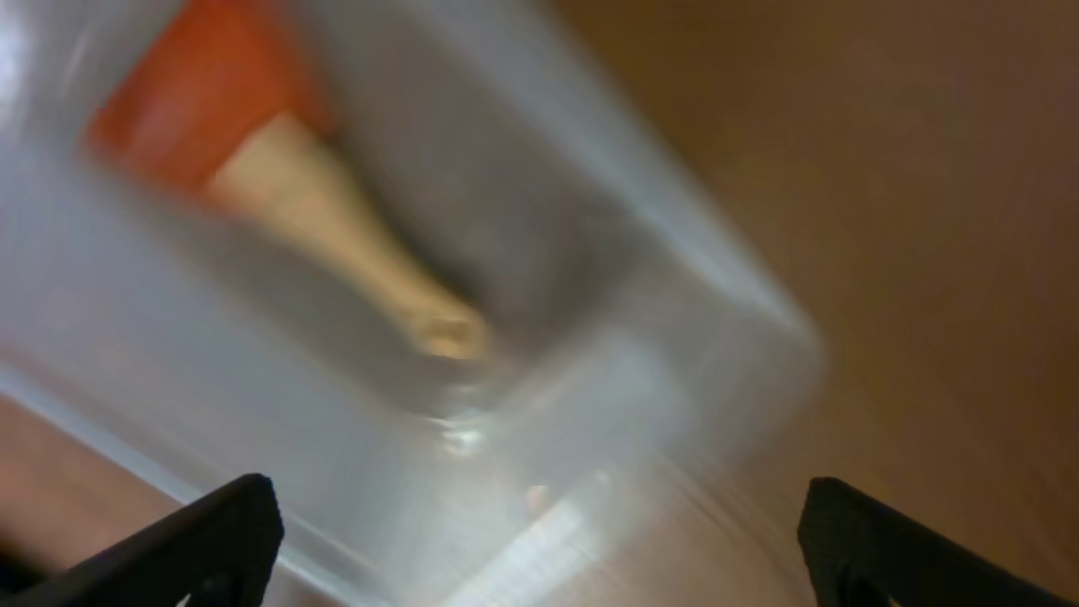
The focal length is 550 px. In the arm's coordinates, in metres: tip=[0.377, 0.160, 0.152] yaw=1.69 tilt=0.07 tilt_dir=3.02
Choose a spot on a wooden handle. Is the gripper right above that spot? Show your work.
Wooden handle: at (282, 179)
Going straight down, the gripper lands at: (530, 248)
Error right in the image ~ -0.103 m
Error up in the image ~ 0.033 m
Image right, in the arm's axes = (cos(yaw), sin(yaw)) = (cos(1.69), sin(1.69)) = (-0.119, 0.993)
Image up, in the arm's axes = (-sin(yaw), cos(yaw)) = (-0.993, -0.119)
Move = error right * image right + error up * image up = -0.103 * (-0.119, 0.993) + 0.033 * (-0.993, -0.119) = (-0.021, -0.106) m
Target = tip + move = (0.377, 0.160) + (-0.021, -0.106) = (0.356, 0.054) m
Length of the move = sqrt((-0.021)**2 + (-0.106)**2) = 0.108 m
Lined up (within 0.02 m)? 0.108 >= 0.02, so no
